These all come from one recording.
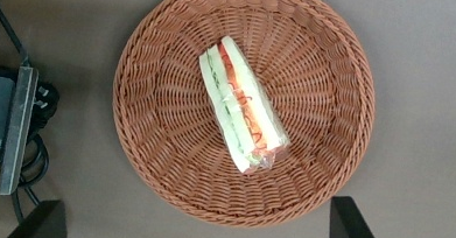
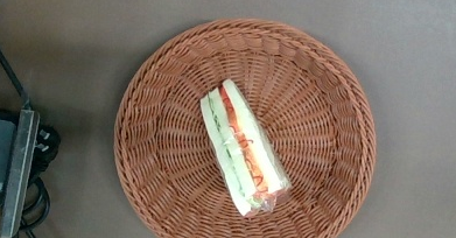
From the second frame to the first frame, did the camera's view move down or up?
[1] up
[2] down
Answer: [2]
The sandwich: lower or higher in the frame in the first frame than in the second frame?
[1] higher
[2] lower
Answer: [1]
